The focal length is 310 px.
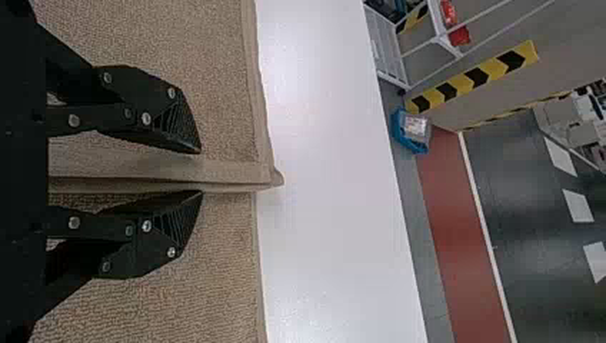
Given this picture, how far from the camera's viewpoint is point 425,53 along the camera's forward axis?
2.101m

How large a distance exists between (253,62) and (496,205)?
10.649 ft

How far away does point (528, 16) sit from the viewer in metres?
1.585

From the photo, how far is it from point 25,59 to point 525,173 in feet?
15.595

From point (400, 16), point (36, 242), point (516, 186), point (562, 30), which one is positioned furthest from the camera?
point (516, 186)

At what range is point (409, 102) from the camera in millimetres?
2191

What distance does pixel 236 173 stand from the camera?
0.225 m

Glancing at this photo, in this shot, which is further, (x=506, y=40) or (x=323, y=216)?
(x=506, y=40)

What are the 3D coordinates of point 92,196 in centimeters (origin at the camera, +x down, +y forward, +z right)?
(1.6, 18.2, -12.8)

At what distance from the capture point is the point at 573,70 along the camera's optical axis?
6.086 feet

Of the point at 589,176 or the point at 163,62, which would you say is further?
the point at 589,176

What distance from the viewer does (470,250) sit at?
89.66 inches

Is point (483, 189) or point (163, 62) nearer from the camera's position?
point (163, 62)

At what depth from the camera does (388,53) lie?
2.138 meters

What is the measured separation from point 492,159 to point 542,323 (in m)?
1.589

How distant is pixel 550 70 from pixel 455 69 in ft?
1.739

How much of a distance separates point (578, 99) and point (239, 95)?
25.802ft

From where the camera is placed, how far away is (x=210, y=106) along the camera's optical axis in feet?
0.789

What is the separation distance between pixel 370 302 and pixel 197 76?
255mm

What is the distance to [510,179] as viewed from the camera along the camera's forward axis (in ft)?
11.298

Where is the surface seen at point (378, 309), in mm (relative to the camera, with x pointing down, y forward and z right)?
(136, 302, 69)

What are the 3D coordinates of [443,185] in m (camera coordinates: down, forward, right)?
(0.110, 2.287, 1.005)

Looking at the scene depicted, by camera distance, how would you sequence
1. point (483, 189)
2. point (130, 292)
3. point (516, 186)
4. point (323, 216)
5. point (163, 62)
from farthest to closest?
point (516, 186)
point (483, 189)
point (323, 216)
point (163, 62)
point (130, 292)
